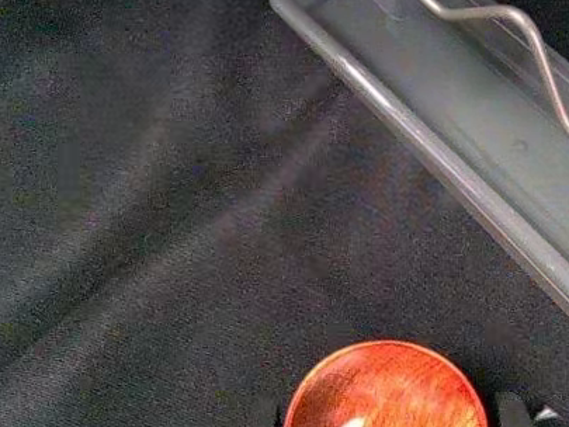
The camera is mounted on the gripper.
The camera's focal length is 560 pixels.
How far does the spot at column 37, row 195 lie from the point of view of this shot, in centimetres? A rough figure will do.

23 cm.

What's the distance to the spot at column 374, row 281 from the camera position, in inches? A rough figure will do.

8 in.

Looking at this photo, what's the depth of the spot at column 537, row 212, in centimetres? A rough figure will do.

19 cm.

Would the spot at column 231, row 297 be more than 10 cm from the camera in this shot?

Yes.

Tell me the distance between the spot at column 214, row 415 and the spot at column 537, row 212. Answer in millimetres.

133 mm.

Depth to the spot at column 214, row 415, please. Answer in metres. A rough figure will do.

0.19 m.

